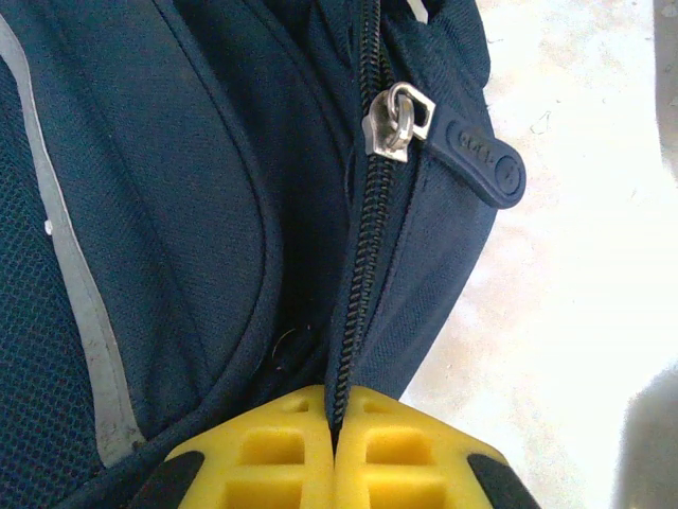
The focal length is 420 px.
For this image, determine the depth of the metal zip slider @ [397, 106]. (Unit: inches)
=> 2.9 in
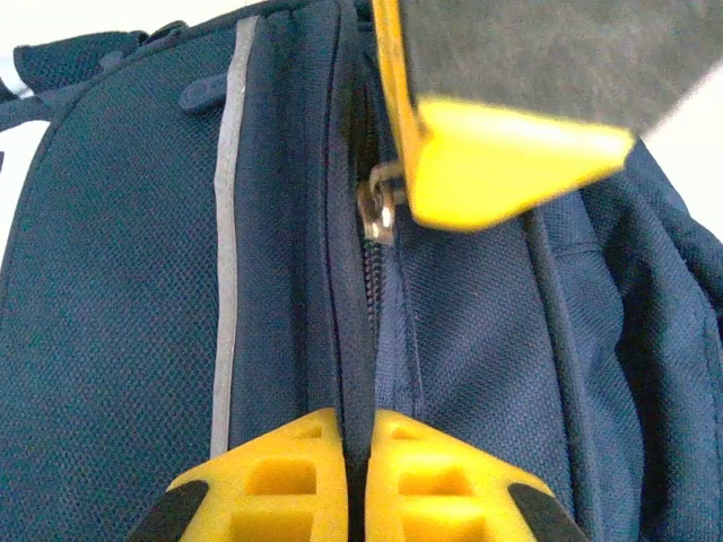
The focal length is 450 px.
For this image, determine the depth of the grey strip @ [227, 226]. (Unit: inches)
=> 5.0 in
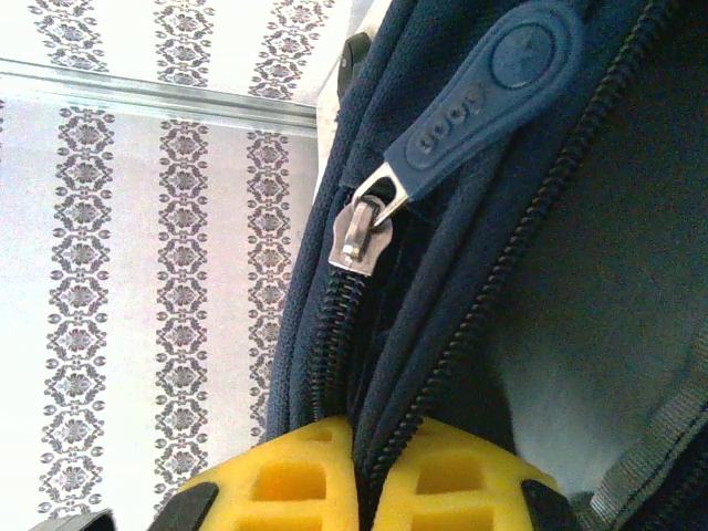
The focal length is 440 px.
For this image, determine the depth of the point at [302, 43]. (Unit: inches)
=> 23.1 in
